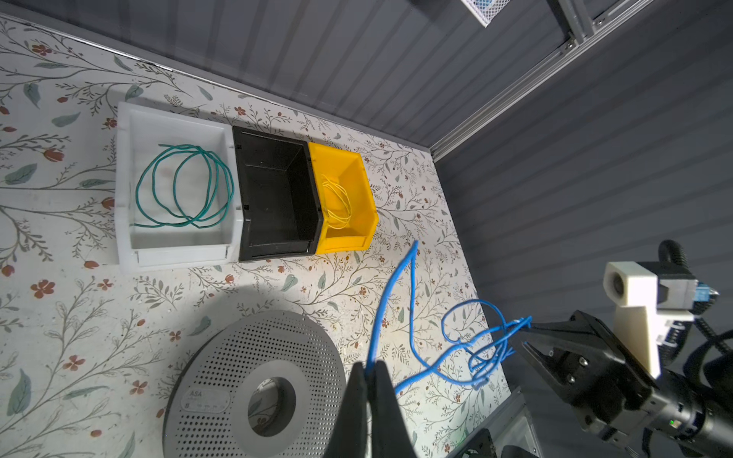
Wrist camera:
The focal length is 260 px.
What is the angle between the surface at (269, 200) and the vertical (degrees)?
roughly 89 degrees
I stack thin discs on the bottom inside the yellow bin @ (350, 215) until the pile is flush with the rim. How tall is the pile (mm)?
roughly 73 mm
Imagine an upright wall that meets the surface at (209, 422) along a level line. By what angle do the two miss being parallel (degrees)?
roughly 88 degrees
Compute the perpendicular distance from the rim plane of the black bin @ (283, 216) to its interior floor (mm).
roughly 76 mm
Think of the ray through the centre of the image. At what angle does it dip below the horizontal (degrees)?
roughly 46 degrees
